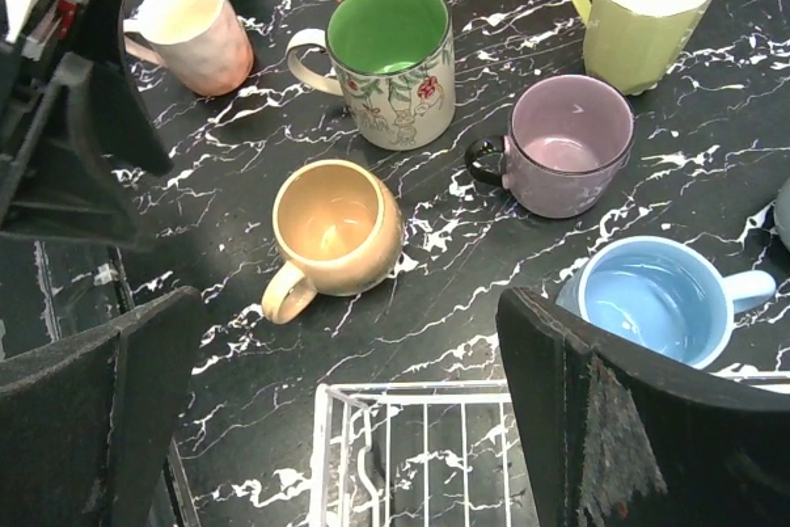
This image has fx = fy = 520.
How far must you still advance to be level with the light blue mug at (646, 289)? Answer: 0.137 m.
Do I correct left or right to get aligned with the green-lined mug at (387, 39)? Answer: Right.
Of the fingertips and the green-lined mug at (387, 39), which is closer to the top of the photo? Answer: The green-lined mug at (387, 39).
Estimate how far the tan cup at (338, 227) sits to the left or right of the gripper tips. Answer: Left: 0.023 m.
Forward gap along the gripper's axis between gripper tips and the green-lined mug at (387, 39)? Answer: 0.362 m.
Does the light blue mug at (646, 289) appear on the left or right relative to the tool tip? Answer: Right.
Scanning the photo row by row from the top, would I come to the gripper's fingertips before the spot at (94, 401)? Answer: Yes.
